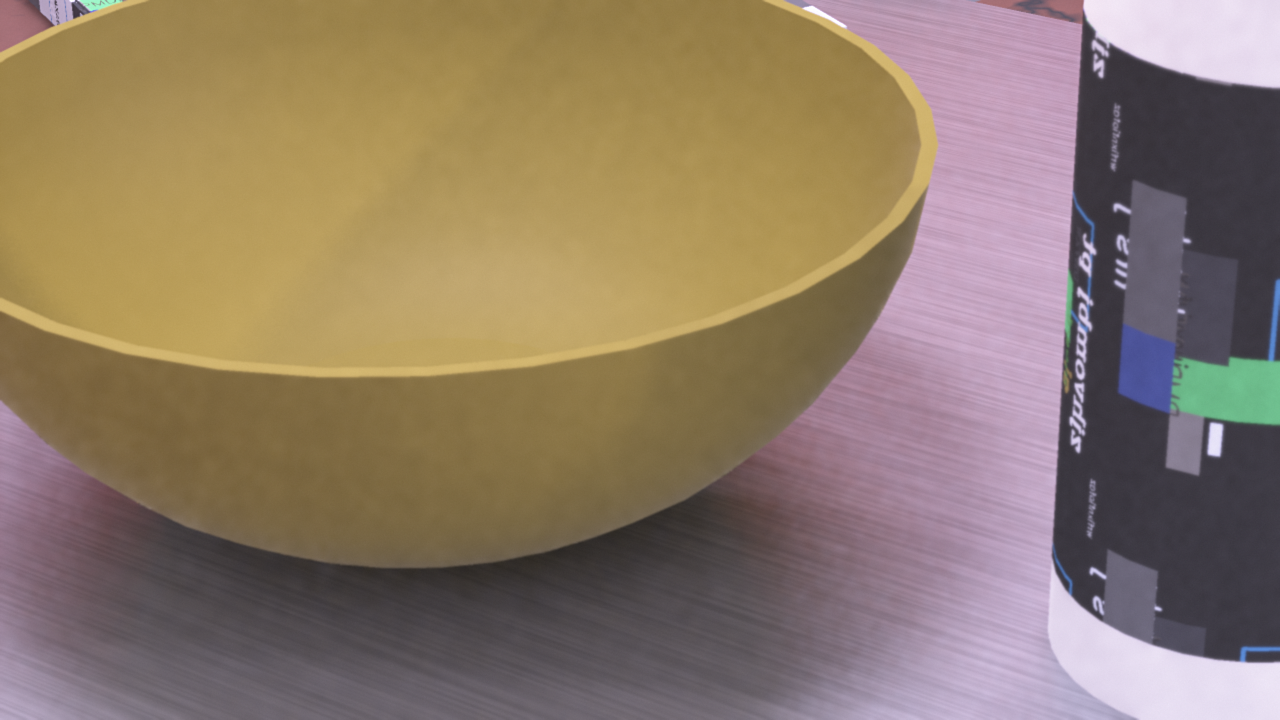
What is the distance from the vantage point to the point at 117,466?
48.9 centimetres

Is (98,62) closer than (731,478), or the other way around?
(731,478)

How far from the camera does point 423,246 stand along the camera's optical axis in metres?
0.615

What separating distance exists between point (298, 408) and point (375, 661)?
0.204 ft

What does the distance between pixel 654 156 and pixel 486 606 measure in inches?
5.05

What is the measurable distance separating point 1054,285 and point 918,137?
102 mm

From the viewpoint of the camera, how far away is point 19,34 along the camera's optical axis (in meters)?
0.767

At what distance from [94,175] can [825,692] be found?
19.2cm

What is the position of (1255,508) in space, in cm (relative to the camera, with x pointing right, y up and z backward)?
(9.5, -2.3, -45.9)

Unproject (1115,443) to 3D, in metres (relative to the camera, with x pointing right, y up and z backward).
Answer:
(0.075, -0.013, -0.468)

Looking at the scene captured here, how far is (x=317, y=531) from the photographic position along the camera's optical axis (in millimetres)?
487

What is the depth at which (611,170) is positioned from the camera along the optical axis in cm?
61.4

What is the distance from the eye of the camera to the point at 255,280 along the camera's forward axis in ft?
1.978

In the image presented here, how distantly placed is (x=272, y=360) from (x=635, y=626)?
0.115m

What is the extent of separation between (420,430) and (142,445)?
49 mm

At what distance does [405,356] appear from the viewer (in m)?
0.593

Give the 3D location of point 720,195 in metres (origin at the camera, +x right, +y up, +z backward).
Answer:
(0.016, 0.033, -0.599)

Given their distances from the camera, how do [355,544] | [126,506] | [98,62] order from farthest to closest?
[98,62], [126,506], [355,544]

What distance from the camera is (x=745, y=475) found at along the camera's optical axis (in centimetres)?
55.7

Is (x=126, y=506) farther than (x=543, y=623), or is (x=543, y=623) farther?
(x=126, y=506)

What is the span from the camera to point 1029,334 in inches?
23.85

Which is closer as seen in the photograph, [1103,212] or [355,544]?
[1103,212]

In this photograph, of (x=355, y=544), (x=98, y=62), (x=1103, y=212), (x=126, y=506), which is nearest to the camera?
(x=1103, y=212)
